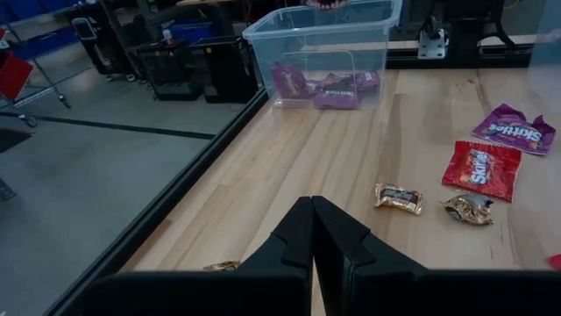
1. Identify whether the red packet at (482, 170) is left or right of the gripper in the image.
Right
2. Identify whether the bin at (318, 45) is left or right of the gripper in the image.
Right
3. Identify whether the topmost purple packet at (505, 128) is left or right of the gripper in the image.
Right
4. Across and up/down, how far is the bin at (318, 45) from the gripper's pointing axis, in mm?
47 millimeters to the right and 74 millimeters up
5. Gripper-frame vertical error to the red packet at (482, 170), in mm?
68 millimeters down
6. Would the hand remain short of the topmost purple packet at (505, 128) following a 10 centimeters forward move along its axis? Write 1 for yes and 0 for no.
1
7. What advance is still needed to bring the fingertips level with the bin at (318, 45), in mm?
395 millimeters
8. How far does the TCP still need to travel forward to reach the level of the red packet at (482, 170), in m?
0.210 meters
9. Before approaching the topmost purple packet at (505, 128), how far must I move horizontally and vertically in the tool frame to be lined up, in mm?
298 millimeters to the right and 36 millimeters down
